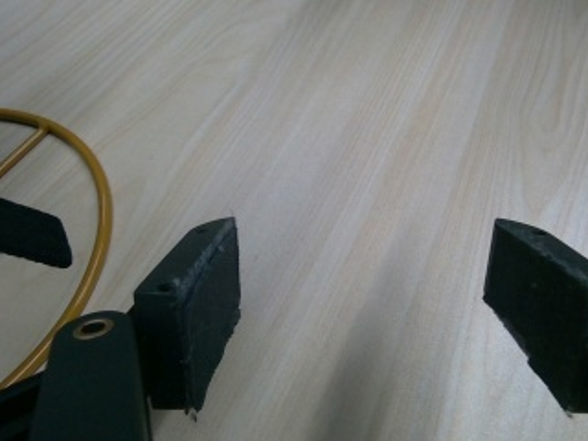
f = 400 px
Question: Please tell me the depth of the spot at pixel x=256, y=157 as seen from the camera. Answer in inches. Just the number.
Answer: 7.5

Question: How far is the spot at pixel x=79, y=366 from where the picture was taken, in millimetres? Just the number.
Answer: 60

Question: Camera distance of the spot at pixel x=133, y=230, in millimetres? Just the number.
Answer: 177

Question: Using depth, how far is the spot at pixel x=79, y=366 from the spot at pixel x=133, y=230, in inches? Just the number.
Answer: 4.9

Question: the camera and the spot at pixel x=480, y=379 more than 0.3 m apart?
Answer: no

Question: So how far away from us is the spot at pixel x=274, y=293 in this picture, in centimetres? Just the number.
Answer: 15.9

